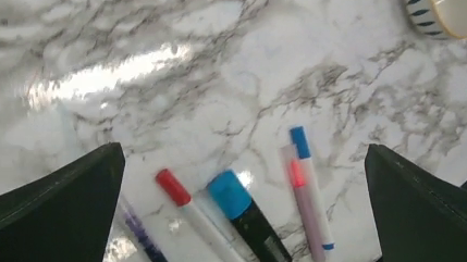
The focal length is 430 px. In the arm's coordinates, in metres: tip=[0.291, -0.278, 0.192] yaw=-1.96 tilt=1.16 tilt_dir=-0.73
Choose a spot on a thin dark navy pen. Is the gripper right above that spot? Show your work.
Thin dark navy pen: at (133, 222)
Going straight down, the gripper lands at: (92, 164)
Error right in the image ~ 0.027 m
Error up in the image ~ -0.041 m
Image right, in the arm's axes = (cos(yaw), sin(yaw)) = (cos(-1.96), sin(-1.96)) = (-0.379, -0.925)
Image up, in the arm's axes = (-sin(yaw), cos(yaw)) = (0.925, -0.379)
Move = error right * image right + error up * image up = 0.027 * (-0.379, -0.925) + (-0.041) * (0.925, -0.379) = (-0.048, -0.009) m
Target = tip + move = (0.291, -0.278) + (-0.048, -0.009) = (0.243, -0.287) m
Length of the move = sqrt((-0.048)**2 + (-0.009)**2) = 0.049 m
Lined up (within 0.02 m)? 0.049 >= 0.02, so no
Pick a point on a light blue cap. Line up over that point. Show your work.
Light blue cap: at (228, 189)
Going straight down, the gripper lands at: (92, 164)
Error right in the image ~ 0.102 m
Error up in the image ~ -0.020 m
Image right, in the arm's axes = (cos(yaw), sin(yaw)) = (cos(-1.96), sin(-1.96)) = (-0.379, -0.925)
Image up, in the arm's axes = (-sin(yaw), cos(yaw)) = (0.925, -0.379)
Move = error right * image right + error up * image up = 0.102 * (-0.379, -0.925) + (-0.020) * (0.925, -0.379) = (-0.057, -0.087) m
Target = tip + move = (0.291, -0.278) + (-0.057, -0.087) = (0.234, -0.365) m
Length of the move = sqrt((-0.057)**2 + (-0.087)**2) = 0.104 m
Already lined up (within 0.02 m)? 0.104 >= 0.02, so no
